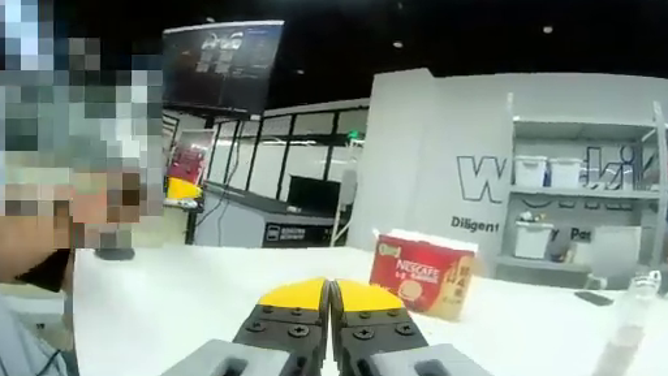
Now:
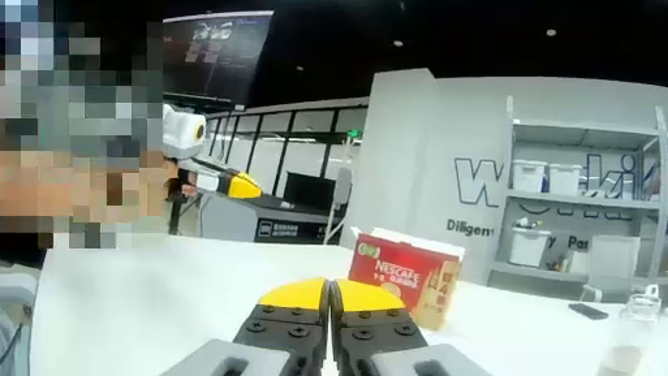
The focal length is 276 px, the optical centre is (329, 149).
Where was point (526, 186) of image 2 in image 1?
[528, 181]
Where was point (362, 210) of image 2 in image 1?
[367, 210]
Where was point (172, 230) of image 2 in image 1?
[188, 240]
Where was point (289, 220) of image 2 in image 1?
[296, 223]
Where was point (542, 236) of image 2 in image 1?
[545, 229]
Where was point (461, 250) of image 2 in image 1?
[475, 246]
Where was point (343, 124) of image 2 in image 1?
[344, 126]
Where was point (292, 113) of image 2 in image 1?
[292, 117]
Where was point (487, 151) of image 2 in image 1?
[488, 148]
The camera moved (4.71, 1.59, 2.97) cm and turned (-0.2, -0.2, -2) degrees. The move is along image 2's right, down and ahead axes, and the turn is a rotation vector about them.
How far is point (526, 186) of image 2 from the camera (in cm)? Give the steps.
In image 1: (528, 181)
Lens distortion: too large to triangulate
Depth ~ 168.5 cm
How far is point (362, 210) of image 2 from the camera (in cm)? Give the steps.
In image 1: (367, 210)
Lens distortion: small
Without the rotation = (367, 210) rotated by (0.2, 0.2, 2) degrees = (366, 210)
Parallax in x = 366 - 362 = 4 px, too small to triangulate
Depth ~ 296.9 cm
